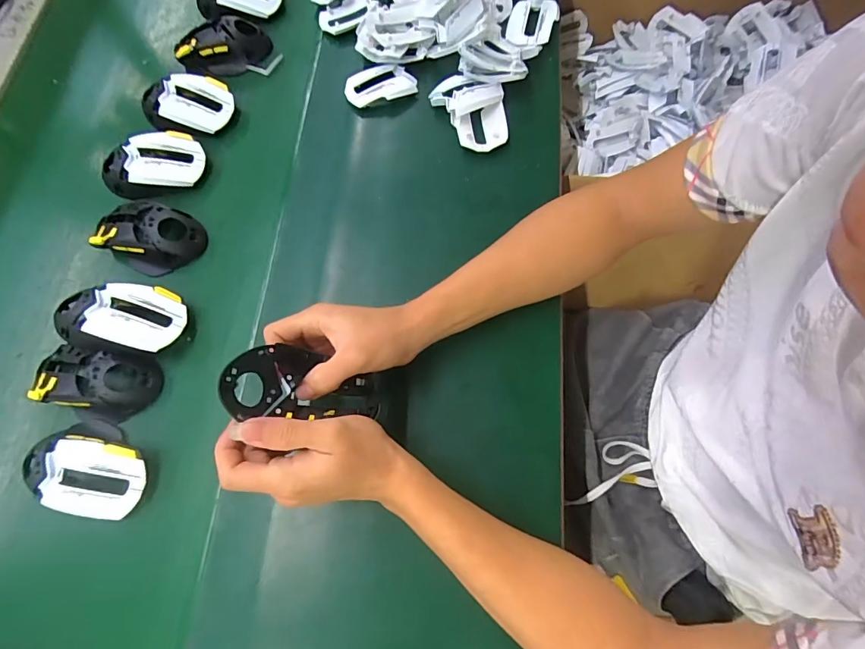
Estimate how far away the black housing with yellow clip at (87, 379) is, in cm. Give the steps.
Opposite edges: (39, 364), (160, 394)
True span ≈ 11.9 cm
Span in the image = sqrt((160 - 39)^2 + (394 - 364)^2) = 125 px
Focal length ≈ 440 px
Depth = focal length * true span / span in the image = 440 * 11.9 / 125 = 41.9 cm
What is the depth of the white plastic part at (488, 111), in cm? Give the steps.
Opposite edges: (480, 84), (480, 153)
True span ≈ 8.0 cm
Span in the image = 153 - 84 = 69 px
Depth = focal length * true span / span in the image = 440 * 8.0 / 69 = 51.0 cm
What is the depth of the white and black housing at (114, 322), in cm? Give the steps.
Opposite edges: (55, 310), (190, 323)
True span ≈ 13.3 cm
Span in the image = sqrt((190 - 55)^2 + (323 - 310)^2) = 136 px
Depth = focal length * true span / span in the image = 440 * 13.3 / 136 = 43.0 cm
